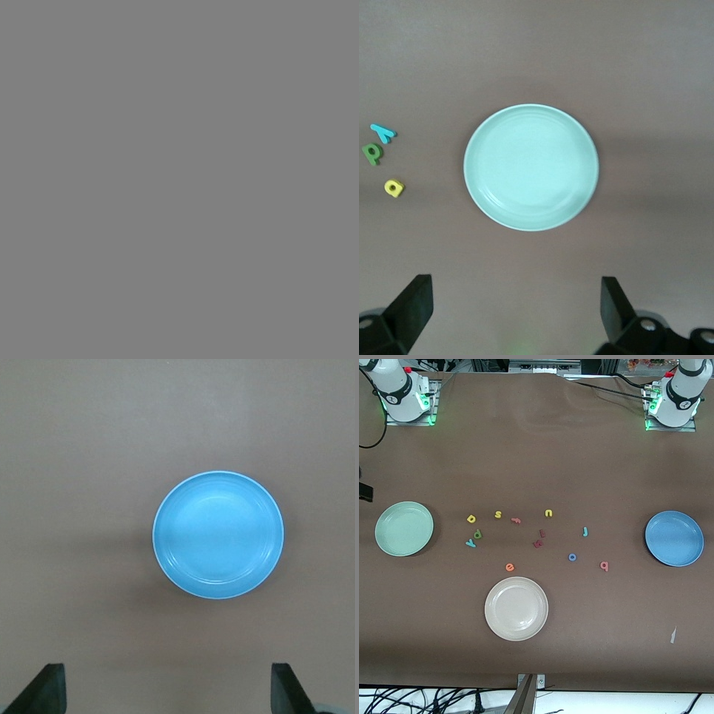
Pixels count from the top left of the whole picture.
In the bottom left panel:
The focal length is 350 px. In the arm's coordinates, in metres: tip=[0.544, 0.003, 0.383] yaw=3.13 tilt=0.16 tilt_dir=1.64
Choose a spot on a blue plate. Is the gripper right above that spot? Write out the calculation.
Blue plate: at (217, 536)
Where the gripper would land: (180, 518)
Offset right in the image ≈ 0.055 m
Offset up in the image ≈ -0.027 m
Image right, in the arm's axes = (cos(yaw), sin(yaw)) = (cos(3.13), sin(3.13)) = (-1.000, 0.012)
Image up, in the arm's axes = (-sin(yaw), cos(yaw)) = (-0.012, -1.000)
Move = offset right × image right + offset up × image up = 0.055 × (-1.000, 0.012) + (-0.027) × (-0.012, -1.000) = (-0.055, 0.028) m
Target = tip + move = (0.544, 0.003) + (-0.055, 0.028) = (0.489, 0.031) m
Length of the move = √((-0.055)² + 0.028²) = 0.062 m
Lined up (within 0.02 m)? 0.062 ≥ 0.02, so no
